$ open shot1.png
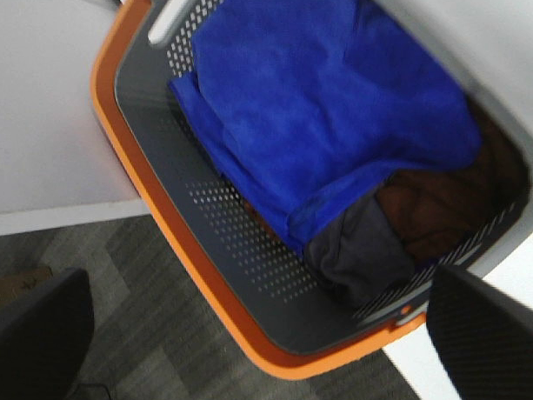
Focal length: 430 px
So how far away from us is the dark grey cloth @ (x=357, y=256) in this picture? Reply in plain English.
I'd say 40.2 cm.

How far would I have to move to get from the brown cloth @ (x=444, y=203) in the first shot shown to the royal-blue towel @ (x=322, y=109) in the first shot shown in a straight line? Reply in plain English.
Approximately 13.8 cm.

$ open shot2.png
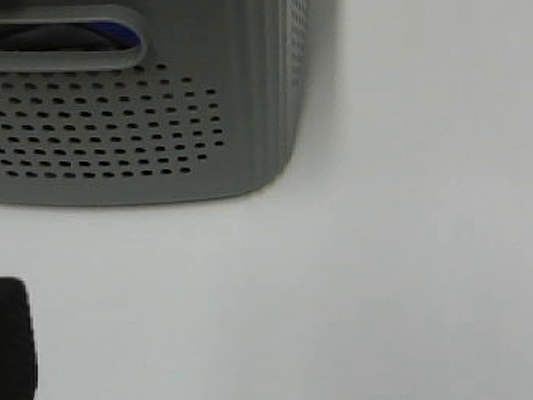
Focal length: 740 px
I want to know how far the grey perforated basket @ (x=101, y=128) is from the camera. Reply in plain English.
I'd estimate 37.2 cm.

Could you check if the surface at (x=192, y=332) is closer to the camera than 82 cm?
yes

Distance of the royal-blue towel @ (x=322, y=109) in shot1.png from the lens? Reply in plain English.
Roughly 40.3 cm from the viewpoint.

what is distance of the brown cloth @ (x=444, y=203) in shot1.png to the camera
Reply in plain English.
Around 38.0 cm.

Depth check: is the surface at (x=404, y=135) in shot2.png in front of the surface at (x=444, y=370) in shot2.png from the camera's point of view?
no

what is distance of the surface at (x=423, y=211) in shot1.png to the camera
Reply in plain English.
Somewhere near 38.5 cm.

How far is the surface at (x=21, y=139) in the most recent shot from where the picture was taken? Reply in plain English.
Looks like 38.2 cm.

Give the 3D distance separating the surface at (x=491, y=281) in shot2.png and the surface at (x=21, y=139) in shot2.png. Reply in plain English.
That's roughly 25.2 cm.

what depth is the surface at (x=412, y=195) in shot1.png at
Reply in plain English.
39.0 cm from the camera.

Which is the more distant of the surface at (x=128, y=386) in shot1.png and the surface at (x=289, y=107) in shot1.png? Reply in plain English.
The more distant is the surface at (x=128, y=386) in shot1.png.

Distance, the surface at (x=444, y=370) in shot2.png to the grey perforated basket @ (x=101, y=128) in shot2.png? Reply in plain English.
About 20.6 cm apart.

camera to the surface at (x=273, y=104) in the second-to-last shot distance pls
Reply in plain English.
Roughly 41.3 cm from the viewpoint.

